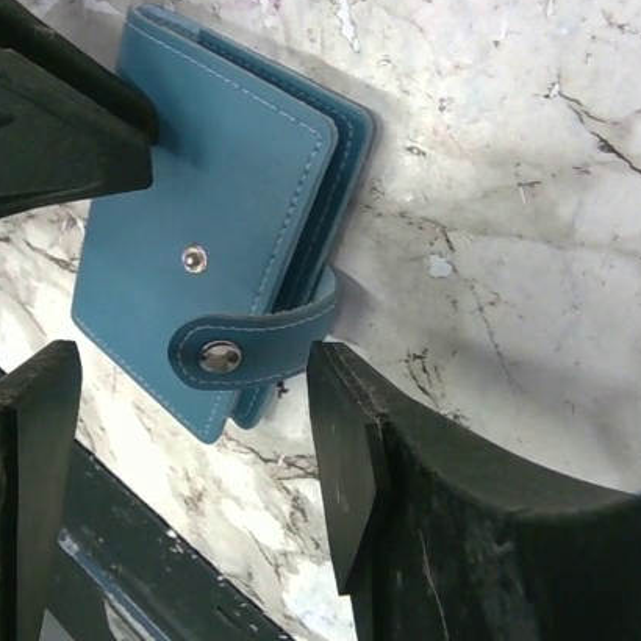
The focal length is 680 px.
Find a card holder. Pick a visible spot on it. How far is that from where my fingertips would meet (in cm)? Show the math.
Where the fingertips would meet: pixel (195, 354), depth ~ 14.9 cm
Card holder: pixel (232, 236), depth ~ 17.3 cm
Ahead = object depth - fingertip depth = 17.3 - 14.9 = 2.4 cm
Right of the fingertips ~ 0.8 cm
Down from the fingertips ~ -2.7 cm
Distance = sqrt(ahead**2 + right**2 + down**2) = sqrt(2.4**2 + 0.8**2 + (-2.7)**2) = 3.7 cm
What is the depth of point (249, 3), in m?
0.17
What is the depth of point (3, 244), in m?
0.28
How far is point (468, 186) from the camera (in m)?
0.15
